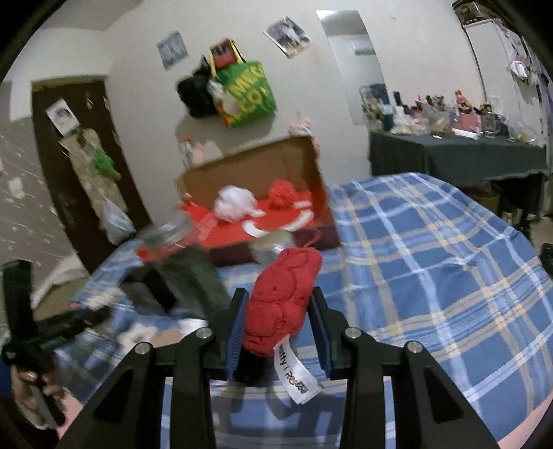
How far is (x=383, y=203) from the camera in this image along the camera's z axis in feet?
1.13

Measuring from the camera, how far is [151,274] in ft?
0.80

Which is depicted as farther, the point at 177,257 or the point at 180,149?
the point at 180,149

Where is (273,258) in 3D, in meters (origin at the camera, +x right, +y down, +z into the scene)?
(-0.003, 0.017, 0.187)

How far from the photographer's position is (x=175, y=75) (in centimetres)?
101.9

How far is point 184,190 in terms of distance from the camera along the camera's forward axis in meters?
0.53

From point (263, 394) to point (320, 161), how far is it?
1352 mm

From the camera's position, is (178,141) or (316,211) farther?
(178,141)

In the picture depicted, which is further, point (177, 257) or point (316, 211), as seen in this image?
point (316, 211)

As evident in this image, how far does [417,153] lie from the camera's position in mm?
633

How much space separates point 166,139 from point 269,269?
5.251 feet

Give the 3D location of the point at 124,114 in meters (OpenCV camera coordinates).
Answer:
(-1.233, -1.015, 1.156)

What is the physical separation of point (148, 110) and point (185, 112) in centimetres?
34.7

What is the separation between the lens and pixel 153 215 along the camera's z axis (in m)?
1.63

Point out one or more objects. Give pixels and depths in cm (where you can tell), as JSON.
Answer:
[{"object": "red knitted soft toy", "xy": [283, 297], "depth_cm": 10.6}, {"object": "cluttered dark table", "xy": [456, 155]}]

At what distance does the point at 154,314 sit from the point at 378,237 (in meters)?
0.34

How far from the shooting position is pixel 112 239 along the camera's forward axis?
3.760ft

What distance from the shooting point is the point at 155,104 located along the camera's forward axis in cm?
113.0
